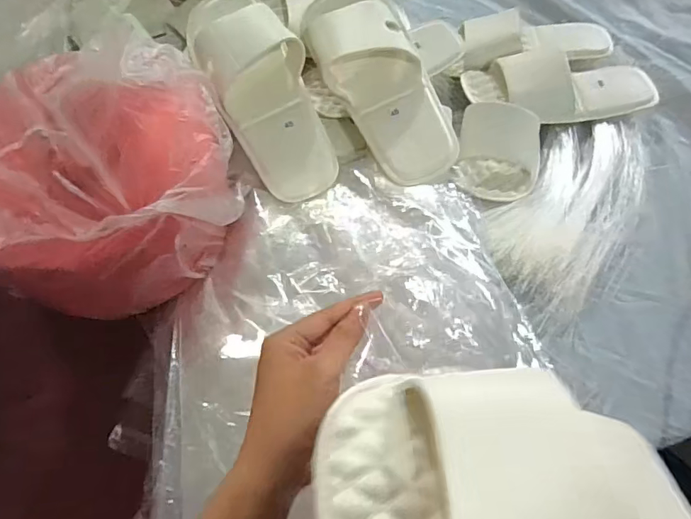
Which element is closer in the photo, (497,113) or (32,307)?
(32,307)

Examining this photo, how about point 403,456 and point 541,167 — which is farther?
point 541,167

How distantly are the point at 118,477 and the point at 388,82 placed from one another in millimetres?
490

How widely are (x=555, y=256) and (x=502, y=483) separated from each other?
1.004 ft

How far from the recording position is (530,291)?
19.75 inches

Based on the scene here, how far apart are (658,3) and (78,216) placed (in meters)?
0.848

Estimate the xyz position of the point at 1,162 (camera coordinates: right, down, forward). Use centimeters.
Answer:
(-32.2, -9.1, 42.0)

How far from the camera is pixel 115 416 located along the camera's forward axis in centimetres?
44.2

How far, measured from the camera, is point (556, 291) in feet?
1.655

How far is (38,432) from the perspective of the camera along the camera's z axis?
0.434m

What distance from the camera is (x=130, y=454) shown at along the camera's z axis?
17.28 inches

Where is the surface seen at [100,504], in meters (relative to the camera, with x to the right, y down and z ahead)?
(-0.215, 0.214, 0.418)

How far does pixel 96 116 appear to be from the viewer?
388 mm

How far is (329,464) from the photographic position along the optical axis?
0.822 feet

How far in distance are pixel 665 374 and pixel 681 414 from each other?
35 millimetres

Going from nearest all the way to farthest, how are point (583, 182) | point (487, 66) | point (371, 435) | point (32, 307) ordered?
point (371, 435)
point (32, 307)
point (583, 182)
point (487, 66)

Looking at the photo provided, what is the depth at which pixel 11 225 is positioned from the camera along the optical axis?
0.385 m

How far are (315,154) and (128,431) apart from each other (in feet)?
1.119

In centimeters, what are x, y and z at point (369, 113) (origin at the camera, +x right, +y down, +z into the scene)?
(2.7, -17.0, 54.7)

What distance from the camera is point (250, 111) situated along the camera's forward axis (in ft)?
1.749

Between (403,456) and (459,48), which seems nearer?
(403,456)

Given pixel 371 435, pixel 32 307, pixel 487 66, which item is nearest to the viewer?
pixel 371 435

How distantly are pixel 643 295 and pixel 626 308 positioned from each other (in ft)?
0.079
